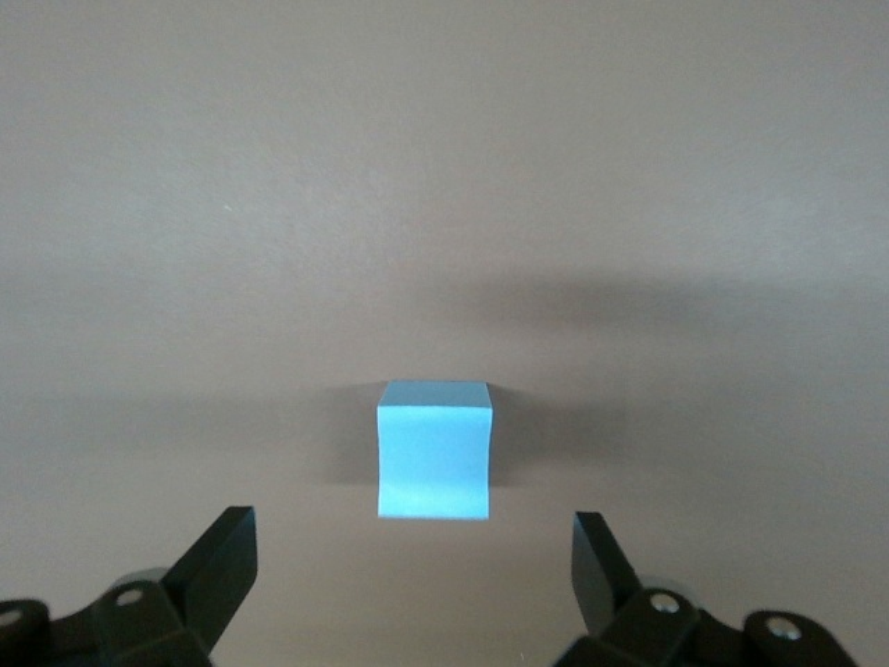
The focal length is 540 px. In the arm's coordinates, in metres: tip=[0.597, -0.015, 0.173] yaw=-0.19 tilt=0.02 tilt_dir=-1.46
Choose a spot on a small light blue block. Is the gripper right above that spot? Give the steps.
Small light blue block: pixel (435, 448)
Going straight down, the gripper lands at: (427, 439)
Error right in the image ≈ 0.004 m
Error up in the image ≈ -0.004 m
Image right, in the arm's axes = (cos(yaw), sin(yaw)) = (cos(-0.19), sin(-0.19)) = (0.982, -0.189)
Image up, in the arm's axes = (-sin(yaw), cos(yaw)) = (0.189, 0.982)
Move = error right * image right + error up * image up = 0.004 * (0.982, -0.189) + (-0.004) * (0.189, 0.982) = (0.003, -0.005) m
Target = tip + move = (0.597, -0.015) + (0.003, -0.005) = (0.600, -0.020) m
Length of the move = sqrt(0.003^2 + (-0.005)^2) = 0.006 m
Lined up (within 0.02 m)? 0.006 < 0.02, so yes
